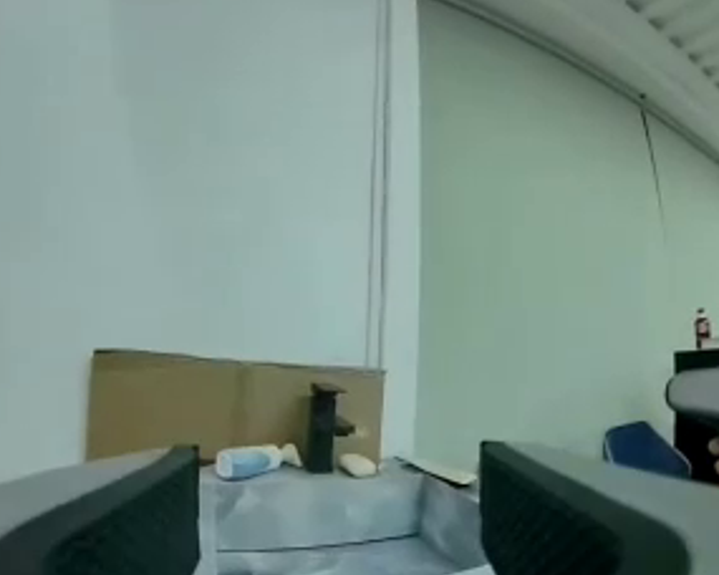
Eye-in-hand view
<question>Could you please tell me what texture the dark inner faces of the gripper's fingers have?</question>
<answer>A ridged, textured grip</answer>
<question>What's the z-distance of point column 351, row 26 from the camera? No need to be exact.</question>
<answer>103 cm.</answer>
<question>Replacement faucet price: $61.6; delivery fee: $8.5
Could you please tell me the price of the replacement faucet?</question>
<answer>The replacement faucet costs $61.6.</answer>
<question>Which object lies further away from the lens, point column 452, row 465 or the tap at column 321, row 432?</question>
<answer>Point column 452, row 465.</answer>
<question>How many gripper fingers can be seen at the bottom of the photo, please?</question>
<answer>Two fingers</answer>
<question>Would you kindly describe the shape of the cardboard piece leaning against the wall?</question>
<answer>It is a long, flat rectangle.</answer>
